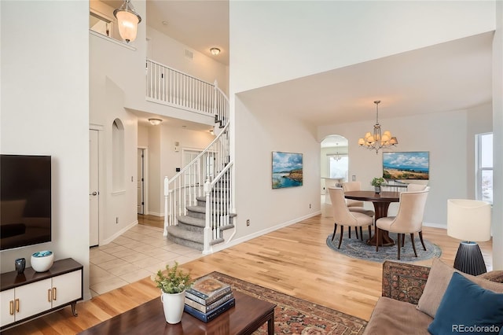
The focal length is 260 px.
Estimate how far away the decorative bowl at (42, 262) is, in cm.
229.9
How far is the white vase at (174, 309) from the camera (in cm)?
158.6
